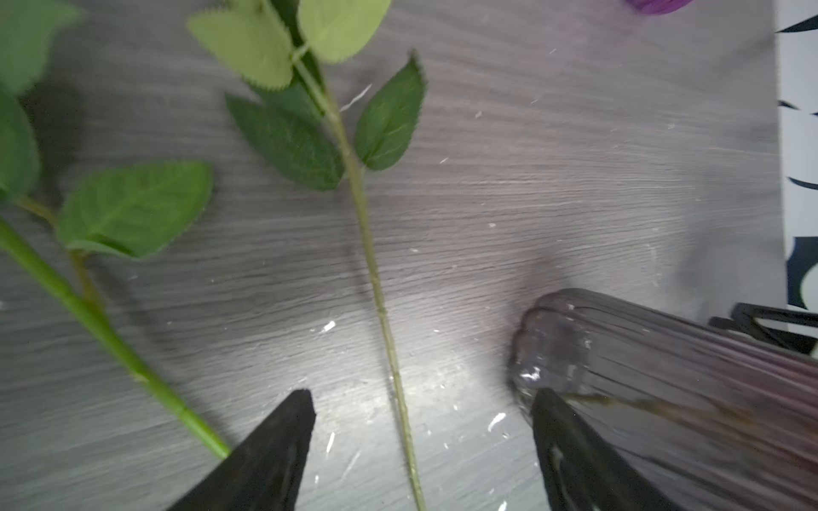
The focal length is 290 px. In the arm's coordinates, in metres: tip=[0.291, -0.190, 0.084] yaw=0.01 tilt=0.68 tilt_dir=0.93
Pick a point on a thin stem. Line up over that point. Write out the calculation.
Thin stem: pixel (380, 288)
Where the gripper would land: (359, 350)
Offset right in the image ≈ 0.011 m
Offset up in the image ≈ 0.033 m
Image right, in the arm's axes = (cos(yaw), sin(yaw)) = (cos(0.01), sin(0.01)) = (1.000, 0.010)
Image up, in the arm's axes = (-sin(yaw), cos(yaw)) = (-0.010, 1.000)
Move = offset right × image right + offset up × image up = 0.011 × (1.000, 0.010) + 0.033 × (-0.010, 1.000) = (0.011, 0.033) m
New position = tip + move = (0.291, -0.190) + (0.011, 0.033) = (0.302, -0.157) m
Length of the move = √(0.011² + 0.033²) = 0.035 m
Lined up already (within 0.02 m)? 0.035 ≥ 0.02, so no
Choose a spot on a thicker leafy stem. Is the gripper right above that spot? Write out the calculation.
Thicker leafy stem: pixel (88, 310)
Where the gripper would land: (359, 350)
Offset right in the image ≈ -0.105 m
Offset up in the image ≈ 0.030 m
Image right, in the arm's axes = (cos(yaw), sin(yaw)) = (cos(0.01), sin(0.01)) = (1.000, 0.010)
Image up, in the arm's axes = (-sin(yaw), cos(yaw)) = (-0.010, 1.000)
Move = offset right × image right + offset up × image up = -0.105 × (1.000, 0.010) + 0.030 × (-0.010, 1.000) = (-0.105, 0.029) m
New position = tip + move = (0.291, -0.190) + (-0.105, 0.029) = (0.186, -0.161) m
Length of the move = √((-0.105)² + 0.029²) = 0.109 m
Lined up (within 0.02 m)? 0.109 ≥ 0.02, so no
